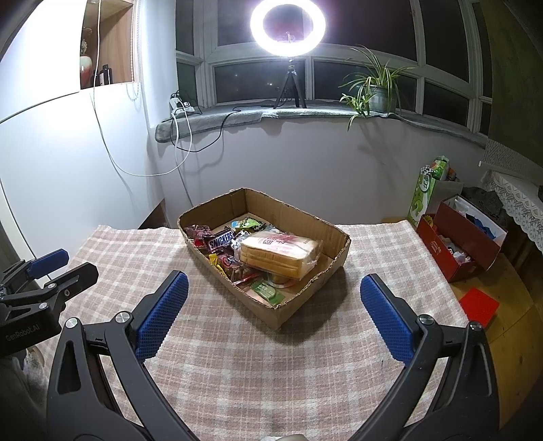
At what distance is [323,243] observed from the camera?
1.089 ft

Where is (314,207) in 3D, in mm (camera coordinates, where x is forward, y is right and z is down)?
(813, 165, -29)

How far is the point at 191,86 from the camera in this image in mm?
1098

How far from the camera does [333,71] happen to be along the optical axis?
1.125m

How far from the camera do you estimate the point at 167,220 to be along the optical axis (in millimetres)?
892

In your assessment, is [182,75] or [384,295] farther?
[182,75]

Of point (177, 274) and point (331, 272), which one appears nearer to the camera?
point (177, 274)

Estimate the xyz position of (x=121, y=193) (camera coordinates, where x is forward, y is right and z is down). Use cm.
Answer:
(55.3, -49.6, -6.8)

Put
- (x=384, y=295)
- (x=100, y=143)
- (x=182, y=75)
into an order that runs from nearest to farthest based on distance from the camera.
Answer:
1. (x=384, y=295)
2. (x=100, y=143)
3. (x=182, y=75)

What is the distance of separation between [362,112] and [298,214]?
41.4cm

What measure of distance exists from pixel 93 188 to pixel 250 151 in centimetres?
53.3

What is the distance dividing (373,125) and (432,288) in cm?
58.6

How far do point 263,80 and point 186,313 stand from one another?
4.663 ft

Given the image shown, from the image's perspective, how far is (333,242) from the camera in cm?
31.7

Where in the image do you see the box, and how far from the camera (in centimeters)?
[334,234], 31.0 centimeters

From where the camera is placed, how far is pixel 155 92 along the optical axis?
651 millimetres

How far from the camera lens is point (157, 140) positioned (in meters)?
0.675

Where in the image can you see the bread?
(280, 253)

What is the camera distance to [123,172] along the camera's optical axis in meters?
0.553
